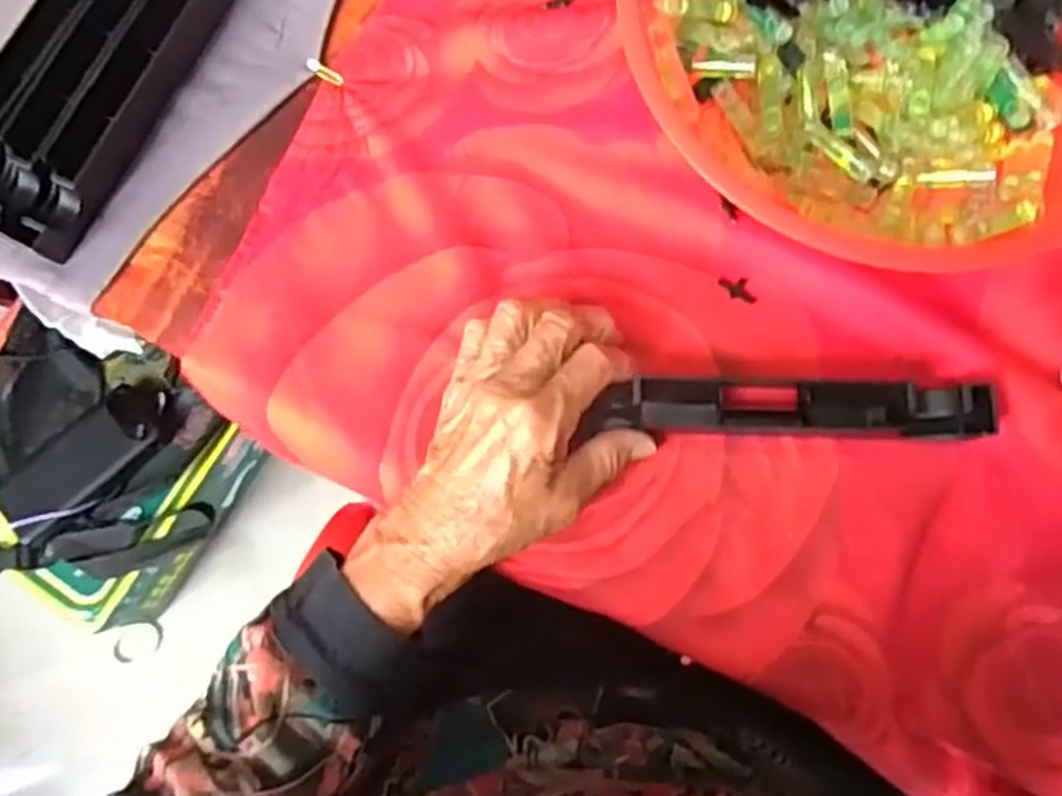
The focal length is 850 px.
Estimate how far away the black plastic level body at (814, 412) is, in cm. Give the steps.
Edges: (588, 409), (999, 409)
True size ≈ 19.1 cm
Apparent size = 999 − 588 = 411 px
Distance from the camera = focal length × true size / apparent size = 850 × 19.1 / 411 = 39.5 cm
